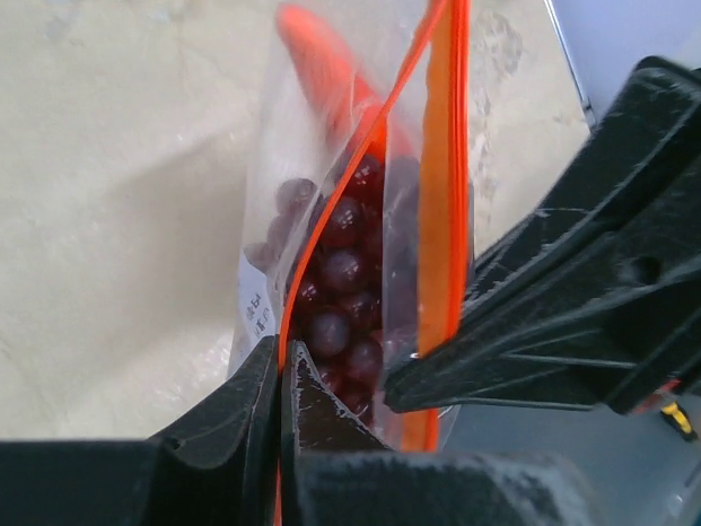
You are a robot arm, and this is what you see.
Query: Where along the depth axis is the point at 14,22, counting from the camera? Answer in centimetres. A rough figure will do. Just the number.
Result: 33
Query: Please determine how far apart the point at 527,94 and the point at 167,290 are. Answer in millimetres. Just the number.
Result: 503
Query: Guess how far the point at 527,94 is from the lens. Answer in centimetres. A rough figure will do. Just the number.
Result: 63
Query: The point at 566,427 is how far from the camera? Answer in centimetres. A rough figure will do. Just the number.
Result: 66
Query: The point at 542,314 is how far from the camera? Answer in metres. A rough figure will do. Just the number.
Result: 0.14
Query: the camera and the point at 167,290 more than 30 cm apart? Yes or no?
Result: Yes
